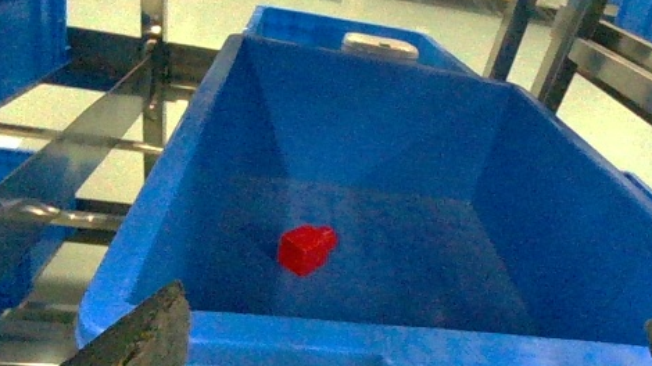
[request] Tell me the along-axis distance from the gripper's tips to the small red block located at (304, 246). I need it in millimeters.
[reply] 345 mm
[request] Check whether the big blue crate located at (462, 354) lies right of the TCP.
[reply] Yes
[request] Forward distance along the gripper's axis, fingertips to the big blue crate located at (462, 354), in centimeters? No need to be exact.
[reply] 8 cm
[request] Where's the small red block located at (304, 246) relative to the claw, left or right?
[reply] Left
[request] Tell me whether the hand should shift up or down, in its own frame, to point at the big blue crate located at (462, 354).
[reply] Down
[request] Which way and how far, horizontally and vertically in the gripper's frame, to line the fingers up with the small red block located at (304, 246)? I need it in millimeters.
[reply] Left: 79 mm, down: 249 mm
